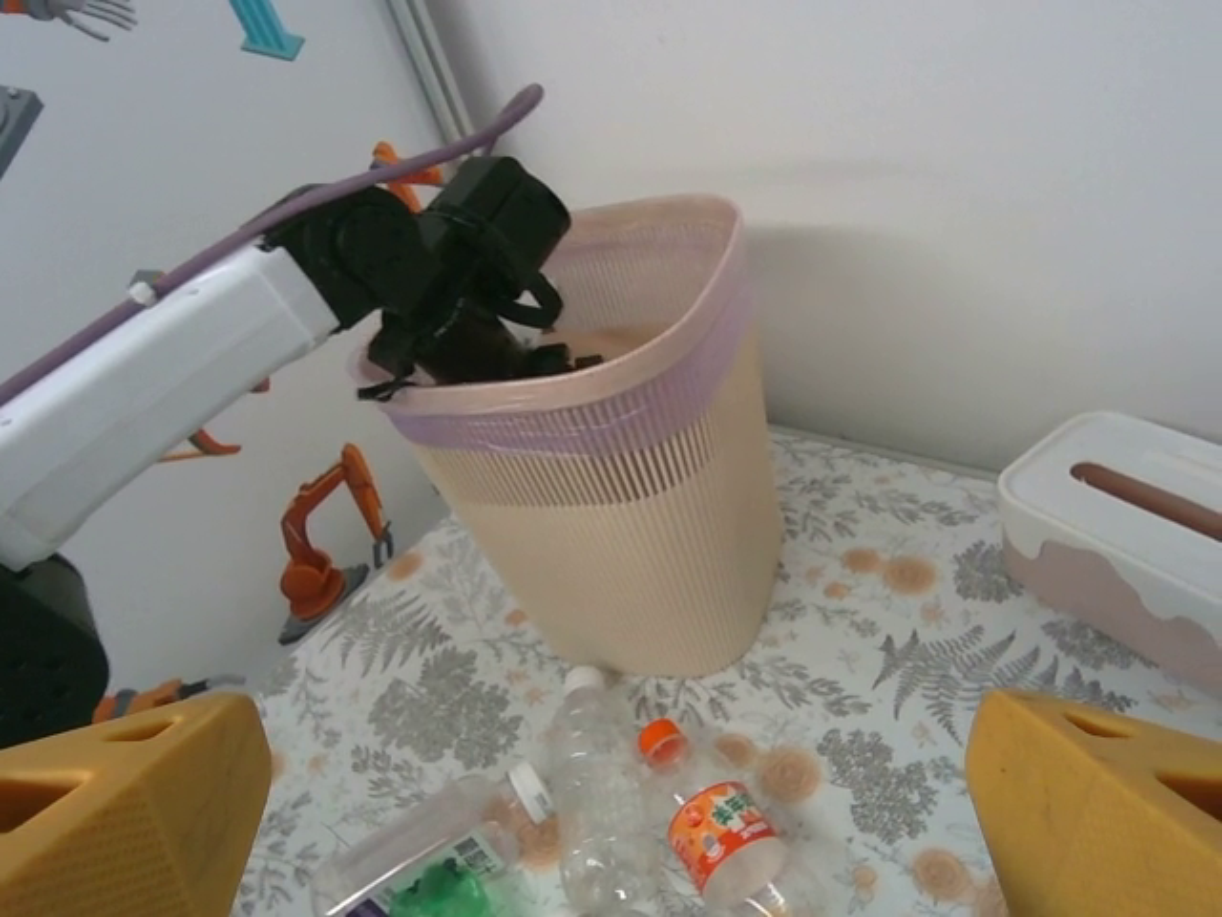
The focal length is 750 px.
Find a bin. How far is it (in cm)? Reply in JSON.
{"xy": [611, 497], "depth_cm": 46.0}
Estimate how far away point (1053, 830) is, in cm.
7.8
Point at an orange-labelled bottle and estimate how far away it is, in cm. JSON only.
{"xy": [722, 841], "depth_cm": 42.5}
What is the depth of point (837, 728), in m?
0.521
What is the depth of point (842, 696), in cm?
53.9
